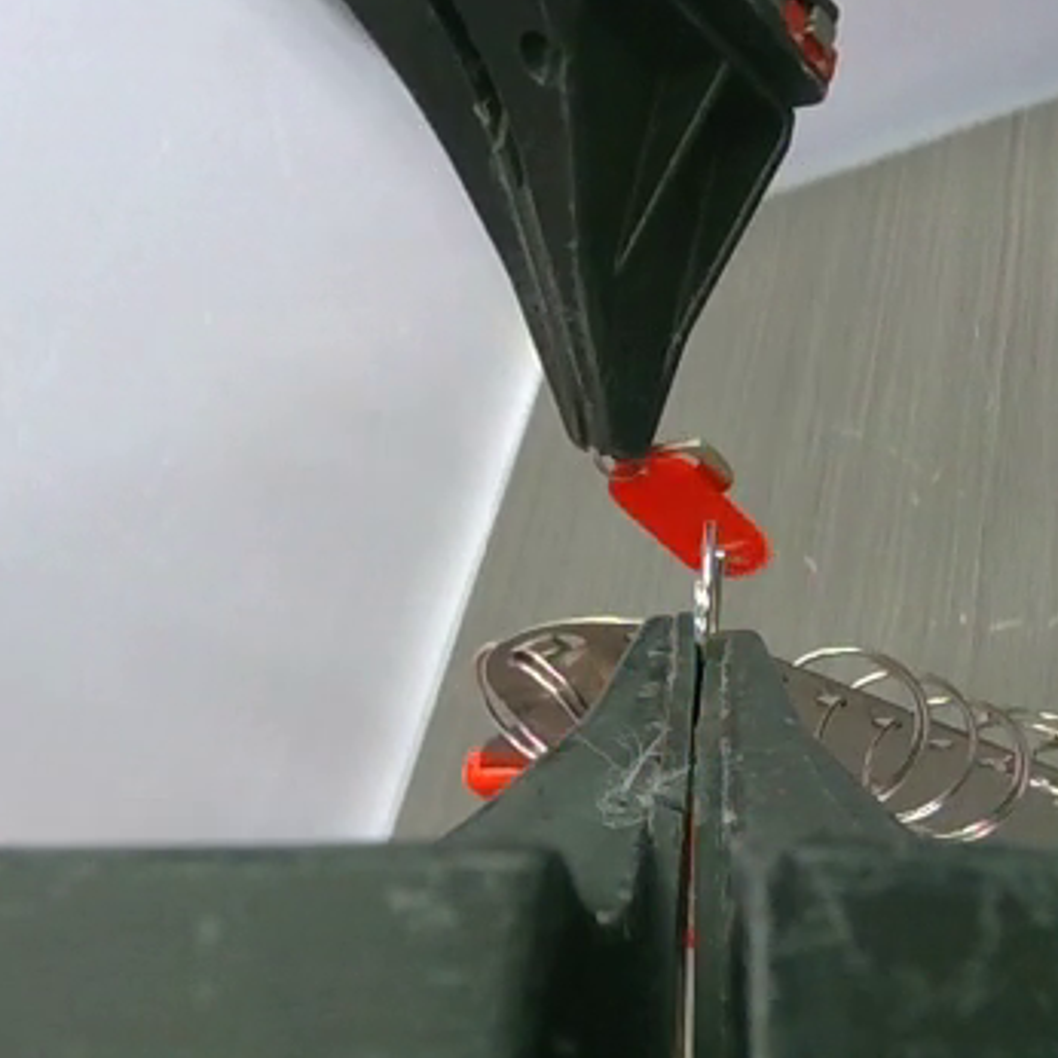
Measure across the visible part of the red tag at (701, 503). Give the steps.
True size: about 2.1 cm
Endpoints: (663, 542), (730, 475)
Size in the image = sqrt((730 - 663)^2 + (542 - 475)^2) = 95 px
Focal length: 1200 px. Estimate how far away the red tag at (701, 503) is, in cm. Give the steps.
Depth = focal length * true size / size in the image = 1200 * 2.1 / 95 = 26.5 cm
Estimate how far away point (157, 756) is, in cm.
72.2
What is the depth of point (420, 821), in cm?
80.1
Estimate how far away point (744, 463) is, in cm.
78.1
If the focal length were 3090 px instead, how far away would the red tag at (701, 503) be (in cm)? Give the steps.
Depth = focal length * true size / size in the image = 3090 * 2.1 / 95 = 68.3 cm
